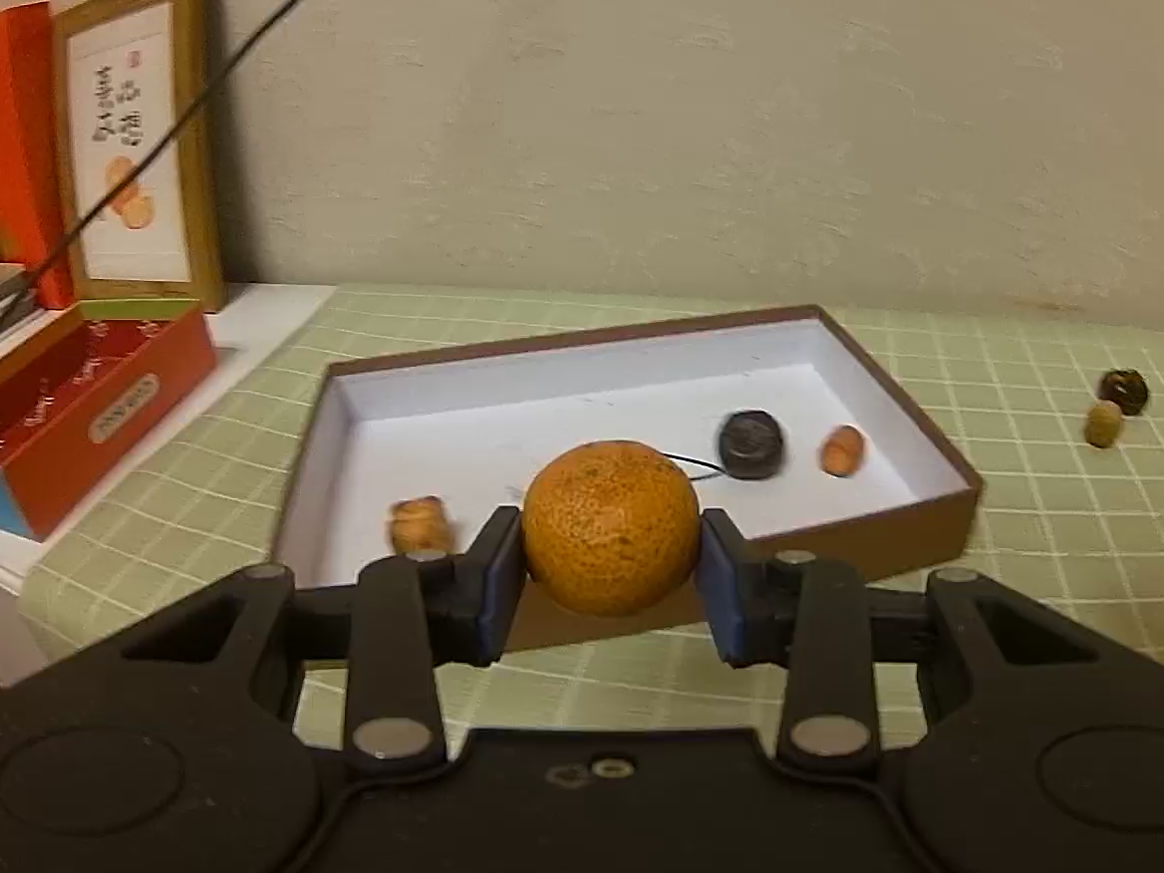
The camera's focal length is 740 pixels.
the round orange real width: 3.4 cm
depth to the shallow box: 31.3 cm
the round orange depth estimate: 13.5 cm
